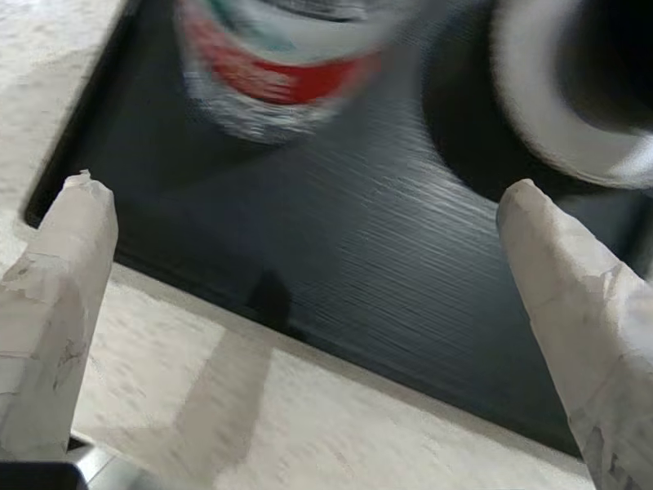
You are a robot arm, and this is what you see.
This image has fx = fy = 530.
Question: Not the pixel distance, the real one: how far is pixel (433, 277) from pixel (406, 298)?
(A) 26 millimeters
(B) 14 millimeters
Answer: (B) 14 millimeters

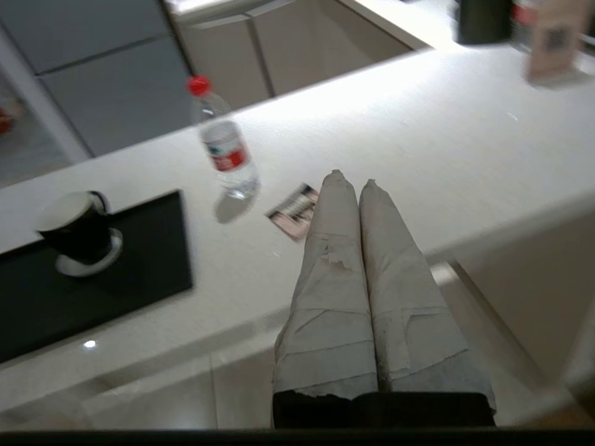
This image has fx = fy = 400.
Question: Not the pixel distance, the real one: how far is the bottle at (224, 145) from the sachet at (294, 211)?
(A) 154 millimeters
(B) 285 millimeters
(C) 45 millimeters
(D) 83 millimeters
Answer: (A) 154 millimeters

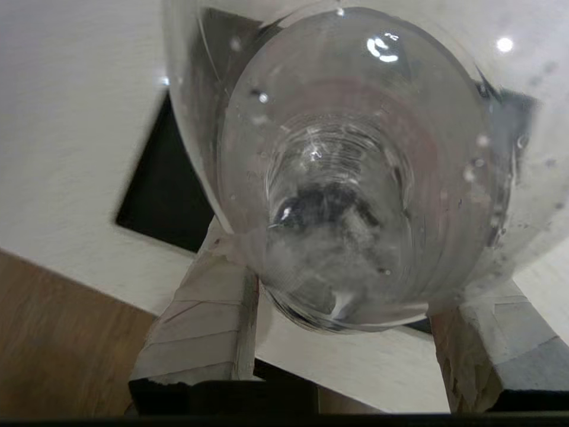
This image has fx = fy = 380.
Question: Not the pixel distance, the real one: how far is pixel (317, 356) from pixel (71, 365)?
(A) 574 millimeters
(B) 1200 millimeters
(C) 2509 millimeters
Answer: (B) 1200 millimeters

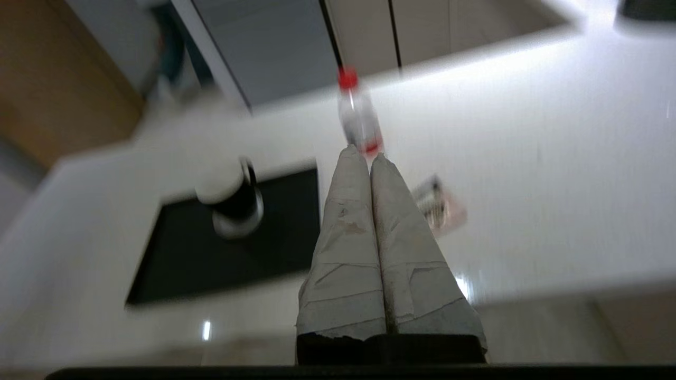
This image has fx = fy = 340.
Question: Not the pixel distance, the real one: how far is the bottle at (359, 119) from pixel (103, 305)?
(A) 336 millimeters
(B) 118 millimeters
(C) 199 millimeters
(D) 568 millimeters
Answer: (D) 568 millimeters

